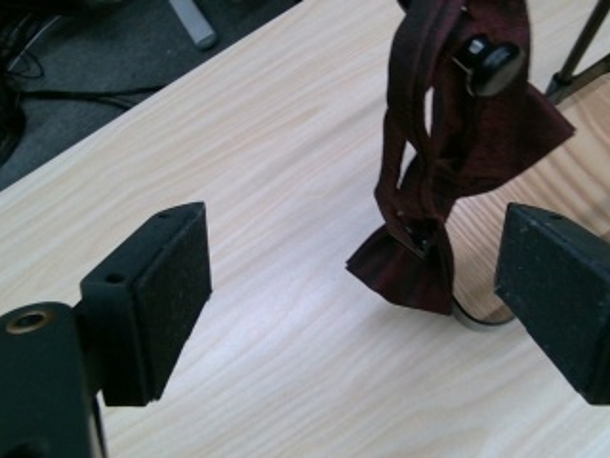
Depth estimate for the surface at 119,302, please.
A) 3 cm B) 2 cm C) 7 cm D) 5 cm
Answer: C)
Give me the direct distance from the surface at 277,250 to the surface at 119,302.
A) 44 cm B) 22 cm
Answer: B)
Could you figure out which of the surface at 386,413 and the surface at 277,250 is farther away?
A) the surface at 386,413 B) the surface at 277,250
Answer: B)
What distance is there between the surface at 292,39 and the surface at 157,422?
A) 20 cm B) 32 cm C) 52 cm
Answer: B)
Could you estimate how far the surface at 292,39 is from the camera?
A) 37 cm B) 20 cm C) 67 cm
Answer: A)
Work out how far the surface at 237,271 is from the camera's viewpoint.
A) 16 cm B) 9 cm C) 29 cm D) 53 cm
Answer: C)
